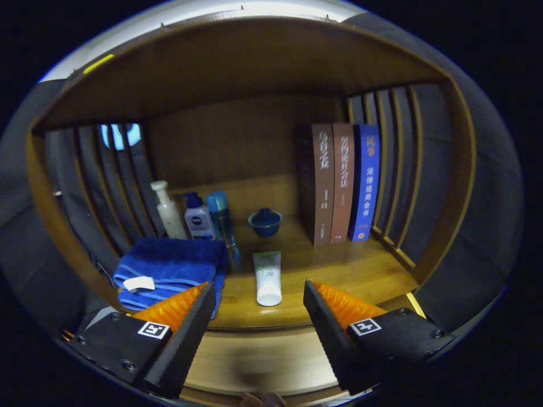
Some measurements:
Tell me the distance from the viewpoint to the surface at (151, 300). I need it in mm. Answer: About 195 mm.
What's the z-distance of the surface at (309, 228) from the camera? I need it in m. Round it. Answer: About 0.40 m from the camera.
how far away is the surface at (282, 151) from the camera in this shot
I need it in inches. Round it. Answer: 18 in.
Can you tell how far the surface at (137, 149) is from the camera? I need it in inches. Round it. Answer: About 14 in from the camera.
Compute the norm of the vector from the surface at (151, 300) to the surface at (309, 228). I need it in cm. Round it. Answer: Just about 35 cm.
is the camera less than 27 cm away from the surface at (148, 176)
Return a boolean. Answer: False
